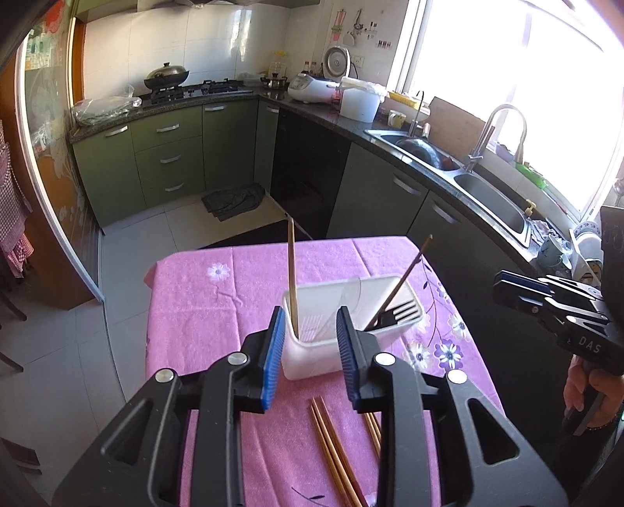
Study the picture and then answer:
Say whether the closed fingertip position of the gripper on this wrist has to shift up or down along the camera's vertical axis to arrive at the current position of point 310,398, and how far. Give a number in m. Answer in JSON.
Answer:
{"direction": "down", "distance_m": 0.165}

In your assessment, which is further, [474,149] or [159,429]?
[474,149]

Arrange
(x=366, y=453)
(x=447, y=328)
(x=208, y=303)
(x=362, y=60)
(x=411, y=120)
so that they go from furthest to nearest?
(x=362, y=60) > (x=411, y=120) > (x=447, y=328) > (x=208, y=303) > (x=366, y=453)

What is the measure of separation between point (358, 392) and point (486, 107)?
4.960 ft

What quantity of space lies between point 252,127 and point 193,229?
0.819 metres

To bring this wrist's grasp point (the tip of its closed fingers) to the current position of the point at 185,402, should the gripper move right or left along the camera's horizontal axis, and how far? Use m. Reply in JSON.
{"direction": "left", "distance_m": 0.042}

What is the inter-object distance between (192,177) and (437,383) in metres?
1.770

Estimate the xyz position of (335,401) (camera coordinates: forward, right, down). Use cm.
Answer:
(29.4, 3.6, 20.7)

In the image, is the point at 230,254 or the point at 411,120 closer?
the point at 230,254

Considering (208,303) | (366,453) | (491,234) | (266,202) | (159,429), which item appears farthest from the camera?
(266,202)

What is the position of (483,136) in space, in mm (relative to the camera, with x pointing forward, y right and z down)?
(773, 783, -538)

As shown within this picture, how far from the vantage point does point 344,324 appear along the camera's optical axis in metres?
0.104

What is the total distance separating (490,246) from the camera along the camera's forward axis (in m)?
0.600

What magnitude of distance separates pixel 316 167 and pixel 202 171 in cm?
86.6

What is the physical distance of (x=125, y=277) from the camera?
3.627ft

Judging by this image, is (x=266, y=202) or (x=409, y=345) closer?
(x=409, y=345)

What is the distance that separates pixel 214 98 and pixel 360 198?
1.091 meters

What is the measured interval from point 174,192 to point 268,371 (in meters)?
1.757

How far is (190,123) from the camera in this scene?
119.4 centimetres

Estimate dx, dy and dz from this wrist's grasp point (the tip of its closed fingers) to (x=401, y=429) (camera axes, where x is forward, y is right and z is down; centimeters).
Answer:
(-8.4, 2.4, 1.1)

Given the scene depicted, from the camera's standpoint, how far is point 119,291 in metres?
1.037

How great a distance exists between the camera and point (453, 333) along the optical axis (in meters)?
0.400

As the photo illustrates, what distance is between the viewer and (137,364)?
2.675 ft

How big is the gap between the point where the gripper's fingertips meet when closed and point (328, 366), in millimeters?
172

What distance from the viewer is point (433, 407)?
0.063 m

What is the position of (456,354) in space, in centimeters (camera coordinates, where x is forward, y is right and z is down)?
(36.8, 28.2, 18.9)

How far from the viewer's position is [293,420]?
0.267 metres
